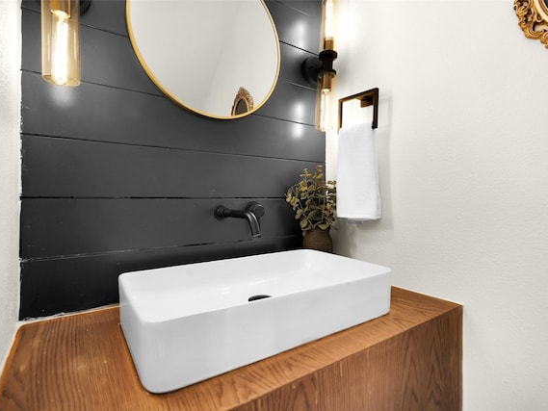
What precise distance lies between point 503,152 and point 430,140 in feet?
0.69

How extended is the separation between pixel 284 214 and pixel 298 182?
16 centimetres

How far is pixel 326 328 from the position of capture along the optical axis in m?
0.70

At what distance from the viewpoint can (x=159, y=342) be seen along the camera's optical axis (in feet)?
1.64

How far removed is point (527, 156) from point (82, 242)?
49.8 inches

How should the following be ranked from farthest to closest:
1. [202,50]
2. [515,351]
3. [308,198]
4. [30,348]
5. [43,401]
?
[308,198]
[202,50]
[515,351]
[30,348]
[43,401]

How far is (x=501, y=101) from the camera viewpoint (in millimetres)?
834

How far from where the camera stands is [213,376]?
0.55m

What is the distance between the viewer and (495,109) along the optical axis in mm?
846

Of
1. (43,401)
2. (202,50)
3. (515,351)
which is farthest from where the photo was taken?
(202,50)

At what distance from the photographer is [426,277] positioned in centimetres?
102

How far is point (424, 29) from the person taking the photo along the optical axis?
1.01 meters

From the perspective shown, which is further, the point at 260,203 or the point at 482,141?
the point at 260,203

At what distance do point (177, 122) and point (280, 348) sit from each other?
30.8 inches

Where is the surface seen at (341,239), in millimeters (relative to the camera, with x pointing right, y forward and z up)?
(305, 1322, -152)

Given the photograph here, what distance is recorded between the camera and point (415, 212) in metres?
1.04

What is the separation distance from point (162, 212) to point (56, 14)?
59 cm

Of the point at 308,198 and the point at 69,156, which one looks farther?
the point at 308,198

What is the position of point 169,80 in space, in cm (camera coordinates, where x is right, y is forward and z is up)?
(-35, 97, 42)

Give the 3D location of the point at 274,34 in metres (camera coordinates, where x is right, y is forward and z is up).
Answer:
(0.00, 1.21, 0.71)

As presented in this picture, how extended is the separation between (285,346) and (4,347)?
0.58 m

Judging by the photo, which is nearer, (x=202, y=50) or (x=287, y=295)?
(x=287, y=295)

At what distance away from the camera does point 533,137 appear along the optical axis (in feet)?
2.55
